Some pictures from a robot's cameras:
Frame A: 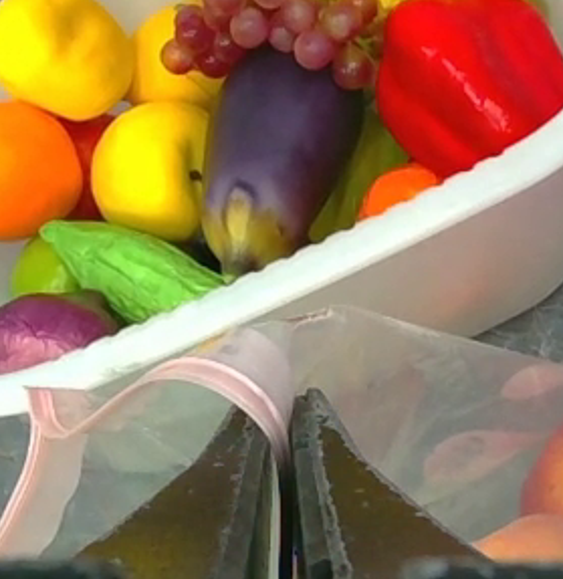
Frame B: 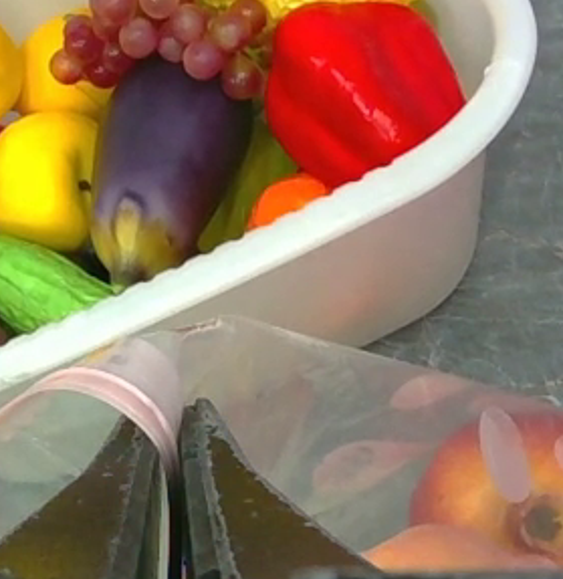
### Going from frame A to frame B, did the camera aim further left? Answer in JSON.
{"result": "no"}

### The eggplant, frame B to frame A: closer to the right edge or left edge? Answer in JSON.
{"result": "right edge"}

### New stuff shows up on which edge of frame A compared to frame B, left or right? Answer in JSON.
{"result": "left"}

